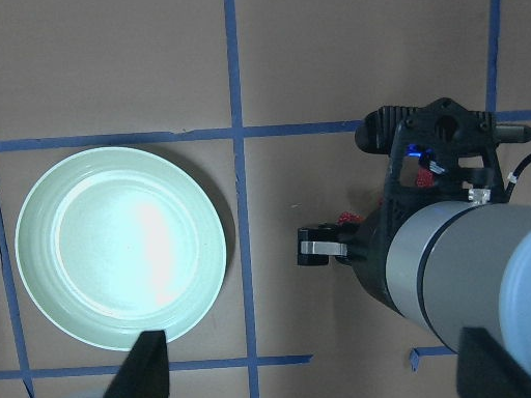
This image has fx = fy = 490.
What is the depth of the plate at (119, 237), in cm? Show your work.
Real span ≈ 19.7 cm
Edges: (18, 269), (220, 225)
Apparent span = √((220 − 18)² + (269 − 225)²) = 207 px
Distance = focal length × real span / apparent span = 490 × 19.7 / 207 = 46.6 cm
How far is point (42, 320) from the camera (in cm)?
49.8
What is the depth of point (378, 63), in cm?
44.6
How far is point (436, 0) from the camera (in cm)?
43.5
